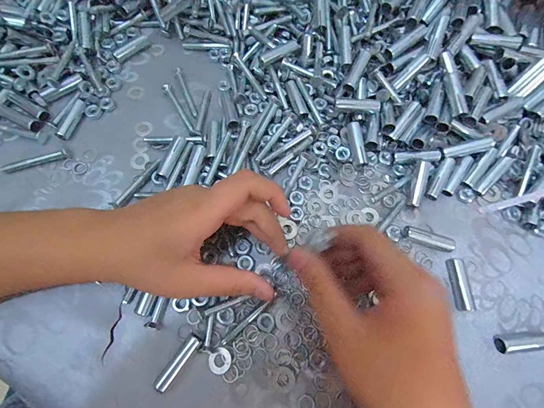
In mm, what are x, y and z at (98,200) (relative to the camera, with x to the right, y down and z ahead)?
(-144, -3, 248)

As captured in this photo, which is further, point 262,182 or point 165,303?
point 165,303

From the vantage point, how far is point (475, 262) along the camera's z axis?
0.258m

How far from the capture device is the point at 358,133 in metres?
0.264

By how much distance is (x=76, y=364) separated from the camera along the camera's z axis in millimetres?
211

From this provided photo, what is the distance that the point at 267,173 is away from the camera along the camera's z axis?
0.865ft

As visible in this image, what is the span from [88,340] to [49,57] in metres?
0.251

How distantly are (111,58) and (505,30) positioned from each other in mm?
374

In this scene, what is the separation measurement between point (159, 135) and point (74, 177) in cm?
7.9

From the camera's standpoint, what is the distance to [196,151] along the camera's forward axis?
25.6 centimetres

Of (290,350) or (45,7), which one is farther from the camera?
(45,7)

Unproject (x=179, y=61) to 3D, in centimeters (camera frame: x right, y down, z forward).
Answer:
(-9.5, -14.6, 30.4)

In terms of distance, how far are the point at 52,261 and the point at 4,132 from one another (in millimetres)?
154

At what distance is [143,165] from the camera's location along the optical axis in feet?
0.859

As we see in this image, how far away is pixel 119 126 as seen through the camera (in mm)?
275

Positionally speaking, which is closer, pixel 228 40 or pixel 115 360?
pixel 115 360

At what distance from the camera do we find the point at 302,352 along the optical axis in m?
0.222

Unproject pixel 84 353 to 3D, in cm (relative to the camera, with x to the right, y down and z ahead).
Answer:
(-13.2, 10.4, 21.2)

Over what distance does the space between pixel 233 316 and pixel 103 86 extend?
0.794 feet

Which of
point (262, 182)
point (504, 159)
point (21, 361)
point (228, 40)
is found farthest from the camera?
point (228, 40)

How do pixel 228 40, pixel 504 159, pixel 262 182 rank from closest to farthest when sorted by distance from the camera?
1. pixel 262 182
2. pixel 504 159
3. pixel 228 40

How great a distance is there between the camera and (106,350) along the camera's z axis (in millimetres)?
213

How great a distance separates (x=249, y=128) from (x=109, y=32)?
7.26 inches
